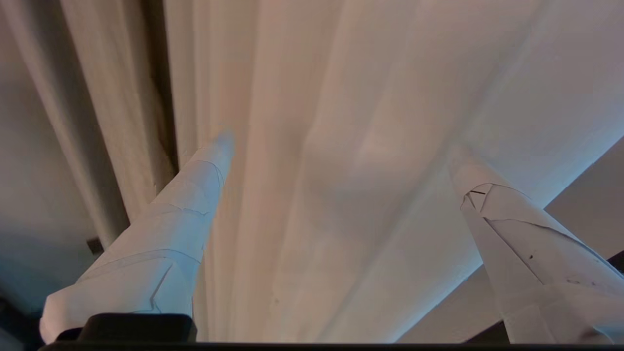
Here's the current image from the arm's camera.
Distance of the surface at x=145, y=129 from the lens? ~0.38 m
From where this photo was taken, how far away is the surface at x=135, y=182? ~0.49 m
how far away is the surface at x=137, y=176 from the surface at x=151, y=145 ~0.10 m
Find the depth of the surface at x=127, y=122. ~0.40 m
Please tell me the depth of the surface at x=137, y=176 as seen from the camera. ~0.47 m
